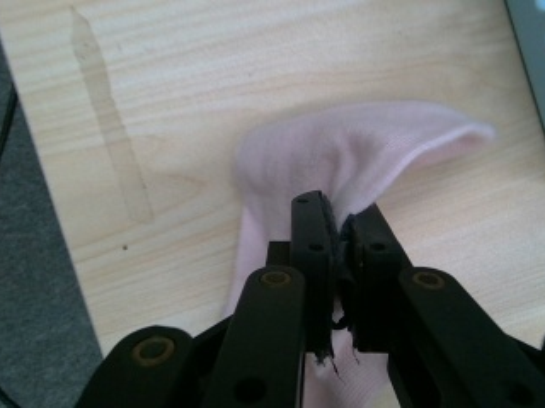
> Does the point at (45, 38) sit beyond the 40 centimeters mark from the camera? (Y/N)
N
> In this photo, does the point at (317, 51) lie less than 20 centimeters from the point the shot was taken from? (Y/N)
Y
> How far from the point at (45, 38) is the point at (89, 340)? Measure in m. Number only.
0.83
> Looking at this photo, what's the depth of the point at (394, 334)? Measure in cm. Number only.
8
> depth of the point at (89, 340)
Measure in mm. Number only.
830
